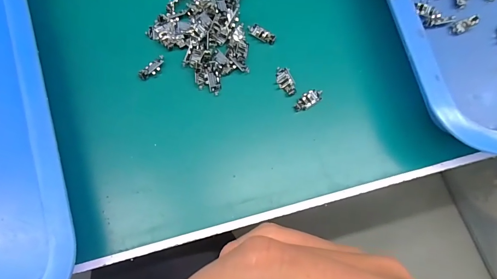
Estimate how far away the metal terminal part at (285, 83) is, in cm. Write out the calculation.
Opposite edges: (278, 67), (290, 96)
Actual size ~ 2.7 cm
Size in pixels = sqrt((290 - 278)**2 + (96 - 67)**2) = 31 px
Focal length ~ 310 px
Depth = focal length * actual size / size in pixels = 310 * 2.7 / 31 = 27.0 cm
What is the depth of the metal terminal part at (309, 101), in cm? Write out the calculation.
Opposite edges: (293, 109), (322, 91)
Actual size ~ 2.8 cm
Size in pixels = sqrt((322 - 293)**2 + (109 - 91)**2) = 34 px
Depth = focal length * actual size / size in pixels = 310 * 2.8 / 34 = 25.5 cm
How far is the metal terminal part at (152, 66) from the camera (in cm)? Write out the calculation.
Opposite edges: (139, 77), (163, 57)
Actual size ~ 2.7 cm
Size in pixels = sqrt((163 - 139)**2 + (77 - 57)**2) = 31 px
Depth = focal length * actual size / size in pixels = 310 * 2.7 / 31 = 27.0 cm
